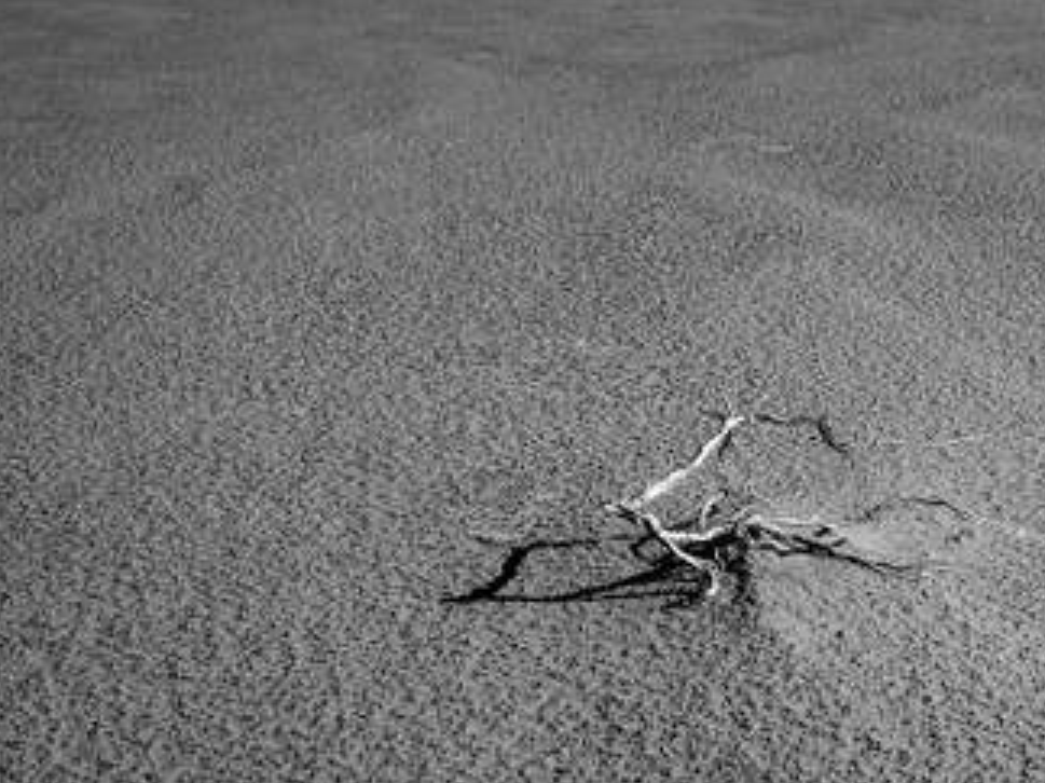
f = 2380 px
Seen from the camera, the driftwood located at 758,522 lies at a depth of 12.8 ft.
